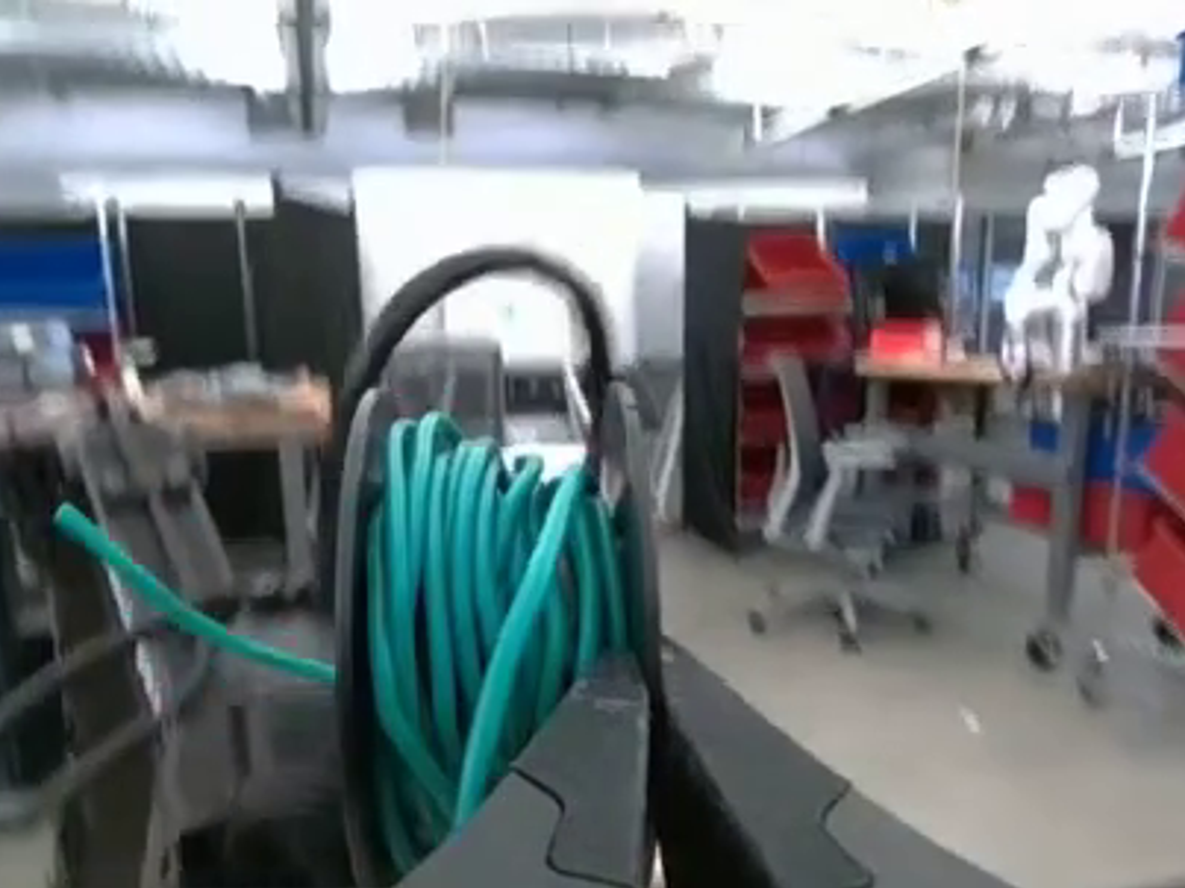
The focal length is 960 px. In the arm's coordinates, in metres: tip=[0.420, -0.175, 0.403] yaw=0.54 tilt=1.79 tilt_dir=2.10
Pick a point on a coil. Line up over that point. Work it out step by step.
Coil: pixel (501, 592)
Going straight down, the gripper lands at: (651, 698)
Error right in the picture ≈ -0.017 m
Error up in the picture ≈ 0.009 m
Picture right, in the arm's axes = (cos(yaw), sin(yaw)) = (cos(0.54), sin(0.54)) = (0.858, 0.514)
Picture up, in the arm's axes = (-sin(yaw), cos(yaw)) = (-0.514, 0.858)
Move = error right · picture right + error up · picture up = -0.017 · (0.858, 0.514) + 0.009 · (-0.514, 0.858) = (-0.019, -0.001) m
Goal = tip + move = (0.420, -0.175) + (-0.019, -0.001) = (0.401, -0.176) m
Distance to move = √((-0.019)² + (-0.001)²) = 0.019 m
Lined up before moving (within 0.02 m)? 0.019 < 0.02, so yes
